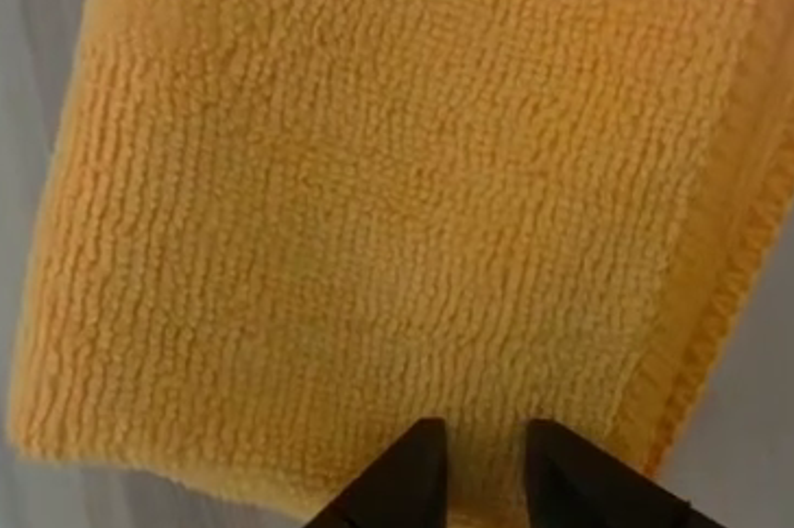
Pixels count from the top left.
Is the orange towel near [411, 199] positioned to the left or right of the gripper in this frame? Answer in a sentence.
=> In this image, the orange towel near [411, 199] sits on the gripper's left.
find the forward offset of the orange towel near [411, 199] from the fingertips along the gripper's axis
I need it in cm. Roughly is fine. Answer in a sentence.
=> Projected onto the approach axis, the distance from the fingertips to the orange towel near [411, 199] comes to 1 centimetre.
